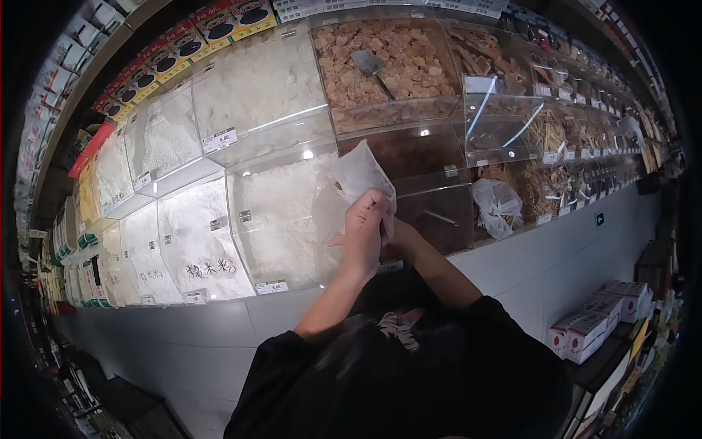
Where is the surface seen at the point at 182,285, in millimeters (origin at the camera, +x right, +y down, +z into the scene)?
(-584, 214, 619)

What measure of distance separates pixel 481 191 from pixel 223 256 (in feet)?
2.564

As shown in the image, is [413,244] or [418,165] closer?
[413,244]

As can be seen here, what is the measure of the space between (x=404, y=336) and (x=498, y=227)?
1.629 ft

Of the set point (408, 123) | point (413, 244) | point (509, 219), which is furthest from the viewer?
point (509, 219)

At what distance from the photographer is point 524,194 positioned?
2.338ft

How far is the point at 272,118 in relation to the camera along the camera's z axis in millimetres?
512

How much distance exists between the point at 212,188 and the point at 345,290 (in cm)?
56.7

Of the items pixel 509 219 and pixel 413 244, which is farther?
pixel 509 219

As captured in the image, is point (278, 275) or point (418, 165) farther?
point (278, 275)

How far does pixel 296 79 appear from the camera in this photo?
1.557 ft

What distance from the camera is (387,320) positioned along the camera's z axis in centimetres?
33.0

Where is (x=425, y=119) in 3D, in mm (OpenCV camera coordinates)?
(226, -308, 582)

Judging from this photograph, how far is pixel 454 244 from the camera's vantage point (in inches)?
25.36

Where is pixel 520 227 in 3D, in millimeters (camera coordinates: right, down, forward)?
(707, 11, 729)

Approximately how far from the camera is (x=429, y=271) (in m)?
0.390

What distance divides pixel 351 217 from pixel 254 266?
48.7 centimetres

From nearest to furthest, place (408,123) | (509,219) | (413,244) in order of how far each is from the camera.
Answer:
(413,244)
(408,123)
(509,219)

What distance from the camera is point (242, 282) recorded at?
23.96 inches

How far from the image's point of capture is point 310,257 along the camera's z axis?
681 millimetres

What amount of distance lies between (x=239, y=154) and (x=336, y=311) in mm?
496

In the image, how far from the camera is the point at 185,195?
2.048ft

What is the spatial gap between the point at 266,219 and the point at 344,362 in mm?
537
